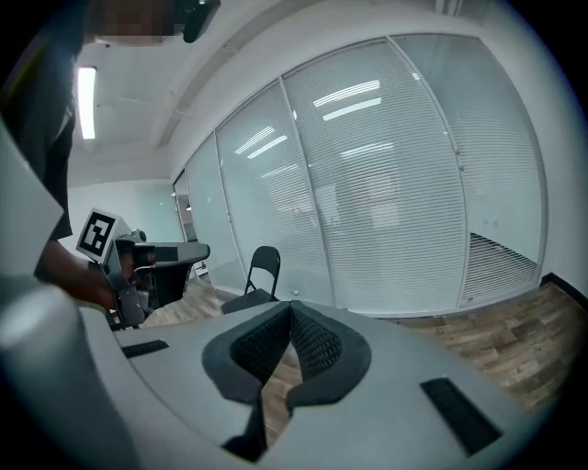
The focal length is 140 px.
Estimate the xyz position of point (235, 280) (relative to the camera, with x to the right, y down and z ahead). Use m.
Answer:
(-0.824, 0.700, 1.897)

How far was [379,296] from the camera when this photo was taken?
0.964 meters

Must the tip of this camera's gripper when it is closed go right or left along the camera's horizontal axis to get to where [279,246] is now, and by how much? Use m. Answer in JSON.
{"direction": "left", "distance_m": 0.113}

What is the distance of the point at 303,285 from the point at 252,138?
5.220 feet

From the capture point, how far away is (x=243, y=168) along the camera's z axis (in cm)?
138.2

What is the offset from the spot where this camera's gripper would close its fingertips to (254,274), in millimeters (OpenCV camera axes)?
(-446, 454, 1528)

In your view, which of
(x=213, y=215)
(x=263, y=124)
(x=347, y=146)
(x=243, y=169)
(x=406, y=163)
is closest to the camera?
(x=406, y=163)

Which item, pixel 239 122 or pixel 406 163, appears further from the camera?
pixel 239 122

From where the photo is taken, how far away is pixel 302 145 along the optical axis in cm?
103.1

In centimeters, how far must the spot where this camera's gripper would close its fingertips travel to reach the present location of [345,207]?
99.4

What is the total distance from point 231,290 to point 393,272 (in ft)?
7.134

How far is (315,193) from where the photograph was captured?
107.6 centimetres

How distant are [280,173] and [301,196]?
294 millimetres

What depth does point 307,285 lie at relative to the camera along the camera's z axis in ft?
4.233

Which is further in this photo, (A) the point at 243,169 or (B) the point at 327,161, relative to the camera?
(A) the point at 243,169

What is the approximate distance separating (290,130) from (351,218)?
35.43 inches

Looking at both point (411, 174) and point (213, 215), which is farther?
point (213, 215)

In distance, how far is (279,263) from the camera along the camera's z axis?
2.991 feet

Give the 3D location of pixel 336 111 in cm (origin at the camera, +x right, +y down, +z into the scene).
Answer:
(34.1, -92.5, 83.6)

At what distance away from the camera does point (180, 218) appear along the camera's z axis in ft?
8.965

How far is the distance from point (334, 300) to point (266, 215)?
3.420ft

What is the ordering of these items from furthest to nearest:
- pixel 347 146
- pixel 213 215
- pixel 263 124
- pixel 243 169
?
pixel 213 215
pixel 243 169
pixel 263 124
pixel 347 146

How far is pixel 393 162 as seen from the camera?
0.745 meters

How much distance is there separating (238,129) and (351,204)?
146.3 centimetres

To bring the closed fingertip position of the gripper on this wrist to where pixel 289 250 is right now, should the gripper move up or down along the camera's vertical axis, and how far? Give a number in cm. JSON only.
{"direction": "down", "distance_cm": 11.2}

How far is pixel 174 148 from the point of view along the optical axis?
2.322 m

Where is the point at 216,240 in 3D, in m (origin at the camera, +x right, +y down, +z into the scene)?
(-1.124, 0.110, 1.921)
